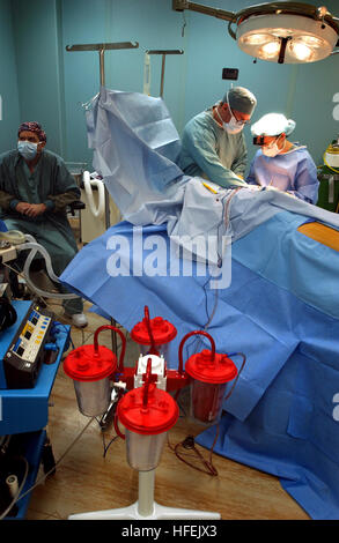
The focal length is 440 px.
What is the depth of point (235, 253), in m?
2.092
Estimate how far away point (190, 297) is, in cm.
204.5
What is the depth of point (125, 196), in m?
2.409
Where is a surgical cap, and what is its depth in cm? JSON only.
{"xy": [273, 125], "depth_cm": 296.8}
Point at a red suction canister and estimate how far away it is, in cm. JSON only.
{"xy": [146, 423], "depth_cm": 129.3}
